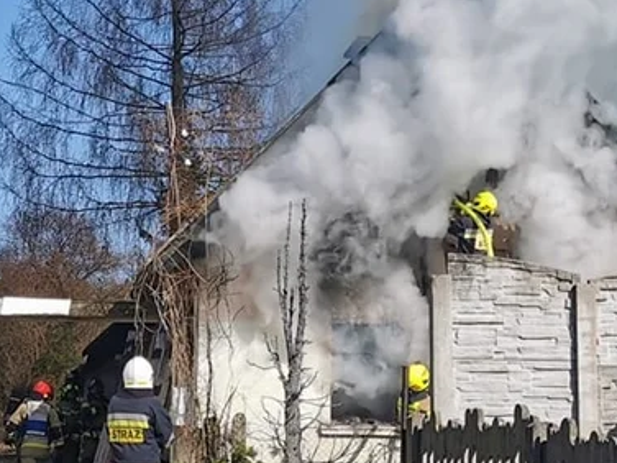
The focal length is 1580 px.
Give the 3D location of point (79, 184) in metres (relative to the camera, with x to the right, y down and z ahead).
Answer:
(-4.23, -0.86, 29.53)

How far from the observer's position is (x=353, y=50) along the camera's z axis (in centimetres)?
2019

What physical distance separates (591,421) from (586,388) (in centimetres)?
31

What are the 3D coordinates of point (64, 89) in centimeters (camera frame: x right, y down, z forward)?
(-448, -261, 2944)

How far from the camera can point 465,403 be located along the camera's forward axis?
574 inches

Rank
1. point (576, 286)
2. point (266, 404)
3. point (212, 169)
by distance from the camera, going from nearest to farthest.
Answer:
1. point (576, 286)
2. point (266, 404)
3. point (212, 169)

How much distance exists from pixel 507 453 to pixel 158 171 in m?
22.1

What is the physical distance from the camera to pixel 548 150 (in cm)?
1835

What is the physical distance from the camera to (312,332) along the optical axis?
17.5m

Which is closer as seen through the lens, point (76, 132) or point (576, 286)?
point (576, 286)

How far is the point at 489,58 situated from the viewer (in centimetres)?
1792

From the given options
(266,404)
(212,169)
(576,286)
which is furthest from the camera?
(212,169)

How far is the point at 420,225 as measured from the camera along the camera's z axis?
1752 centimetres

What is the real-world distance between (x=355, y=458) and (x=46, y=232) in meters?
14.9

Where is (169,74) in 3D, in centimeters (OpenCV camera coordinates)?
(-254, -288, 2930)

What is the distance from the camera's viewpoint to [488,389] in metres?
14.5

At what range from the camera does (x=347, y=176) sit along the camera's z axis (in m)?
17.2

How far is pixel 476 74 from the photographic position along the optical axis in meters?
17.7

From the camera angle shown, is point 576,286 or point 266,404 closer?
point 576,286

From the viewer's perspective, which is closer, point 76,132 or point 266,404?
point 266,404

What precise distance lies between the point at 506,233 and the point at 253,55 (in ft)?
39.8

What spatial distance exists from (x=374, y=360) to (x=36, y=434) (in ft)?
13.4

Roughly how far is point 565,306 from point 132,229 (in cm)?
1571
